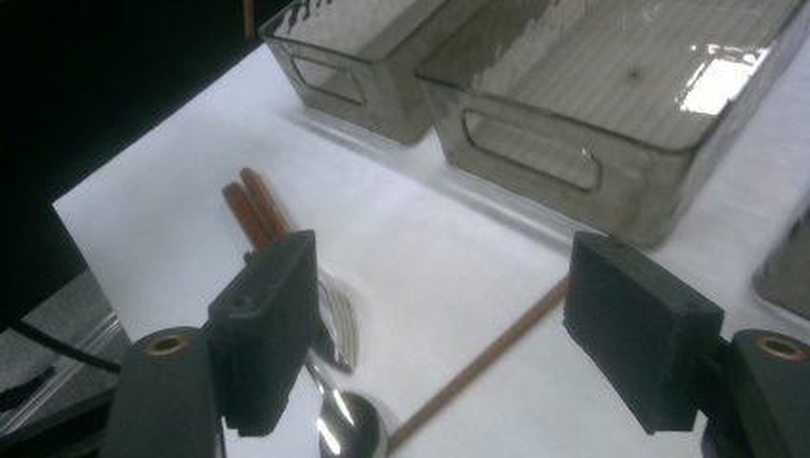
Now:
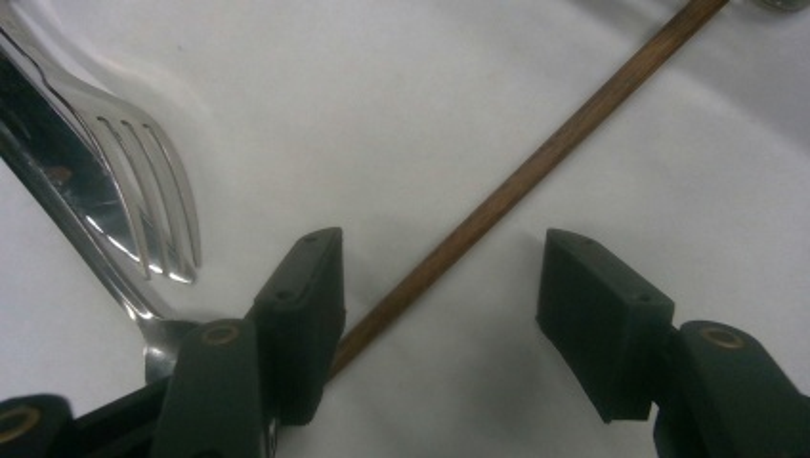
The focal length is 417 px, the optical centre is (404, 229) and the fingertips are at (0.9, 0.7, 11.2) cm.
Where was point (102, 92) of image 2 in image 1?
[325, 285]
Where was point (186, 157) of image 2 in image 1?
[358, 315]
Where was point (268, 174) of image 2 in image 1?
[396, 322]
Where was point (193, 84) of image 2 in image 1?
[367, 282]
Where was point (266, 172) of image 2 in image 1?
[395, 321]
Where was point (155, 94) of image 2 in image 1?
[348, 286]
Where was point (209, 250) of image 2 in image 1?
[362, 359]
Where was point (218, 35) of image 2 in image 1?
[381, 261]
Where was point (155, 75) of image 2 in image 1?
[350, 277]
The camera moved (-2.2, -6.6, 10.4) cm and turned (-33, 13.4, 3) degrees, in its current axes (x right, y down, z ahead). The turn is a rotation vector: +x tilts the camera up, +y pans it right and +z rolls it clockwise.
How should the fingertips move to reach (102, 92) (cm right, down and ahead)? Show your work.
Match in image 1: (325, 285)
Lens distortion: small
Corrected for the turn = (325, 285) rotated by (33, -13.4, -3) degrees = (197, 33)
Disparity in x = 197 − 102 = 95 px
Pixels from centre = 197 − 404 = -207 px
Depth = (focal length × move right − pixels from centre × move ahead) ÷ disparity = (417 × (-2.2) − (-207) × 10.4) ÷ 95 = (-917.4 − (-2152.8)) ÷ 95 = 1235.4 ÷ 95 = 13.0 cm
Right of the camera ≈ -9.6 cm
Down from the camera ≈ -4.3 cm
From the fingertips = (right, down, depth) − fingertips = (-9.6, -4.3, 13.0) − (0.9, 0.7, 11.2) = (-10.5, -5.0, 1.8) cm
Between the fingers? no
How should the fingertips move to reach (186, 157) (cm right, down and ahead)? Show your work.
Match in image 1: (358, 315)
Lens distortion: small
Corrected for the turn = (358, 315) rotated by (33, -13.4, -3) degrees = (245, 68)
Disparity in y = 68 − 157 = -89 px
Pixels from centre = 68 − 229 = -161 px
Depth = (focal length × move down − pixels from centre × move ahead) ÷ disparity = (417 × (-6.6) − (-161) × 10.4) ÷ (-89) = (-2752.2 − (-1674.4)) ÷ (-89) = -1077.8 ÷ (-89) = 12.1 cm
Right of the camera = (x − centre x) × depth ÷ focal length = (186 − 404) × 12.1 ÷ 417 = -6.3 cm
Down from the camera = (y − centre y) × depth ÷ focal length = (157 − 229) × 12.1 ÷ 417 = -2.1 cm
From the fingertips = (right, down, depth) − fingertips = (-6.3, -2.1, 12.1) − (0.9, 0.7, 11.2) = (-7.2, -2.8, 0.9) cm
Between the fingers? no
